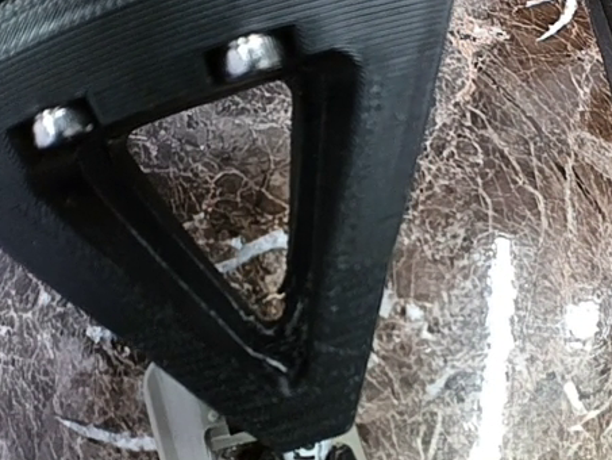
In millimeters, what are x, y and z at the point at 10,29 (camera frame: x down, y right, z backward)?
(-20, -30, -37)

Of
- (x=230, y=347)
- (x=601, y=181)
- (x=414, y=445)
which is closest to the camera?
(x=230, y=347)

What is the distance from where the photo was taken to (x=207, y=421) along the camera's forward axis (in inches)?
4.61

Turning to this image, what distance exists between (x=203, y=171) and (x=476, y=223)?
92 millimetres

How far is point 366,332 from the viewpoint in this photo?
7.3 centimetres

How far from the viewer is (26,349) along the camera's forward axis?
13.4cm

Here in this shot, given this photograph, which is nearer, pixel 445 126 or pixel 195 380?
pixel 195 380

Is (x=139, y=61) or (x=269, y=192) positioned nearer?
(x=139, y=61)

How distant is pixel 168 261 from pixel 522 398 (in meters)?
0.109

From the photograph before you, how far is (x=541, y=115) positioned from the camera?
0.153m

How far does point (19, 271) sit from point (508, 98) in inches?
7.51

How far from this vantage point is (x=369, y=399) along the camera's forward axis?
0.123 m

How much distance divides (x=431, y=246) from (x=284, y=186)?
0.051m

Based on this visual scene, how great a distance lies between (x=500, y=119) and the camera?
6.05 inches

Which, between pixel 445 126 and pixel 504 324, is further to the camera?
pixel 445 126

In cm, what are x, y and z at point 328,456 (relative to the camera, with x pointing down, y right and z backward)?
(4.7, 0.5, -8.8)

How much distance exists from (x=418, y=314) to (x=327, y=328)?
68mm

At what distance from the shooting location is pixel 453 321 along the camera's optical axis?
0.423ft

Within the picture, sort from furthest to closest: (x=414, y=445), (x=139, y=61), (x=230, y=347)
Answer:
(x=414, y=445), (x=230, y=347), (x=139, y=61)

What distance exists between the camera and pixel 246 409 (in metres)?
0.076

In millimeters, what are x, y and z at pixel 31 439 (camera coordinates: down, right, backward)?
(68, -89, -122)

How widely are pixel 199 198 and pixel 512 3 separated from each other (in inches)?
6.29

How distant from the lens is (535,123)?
152 mm
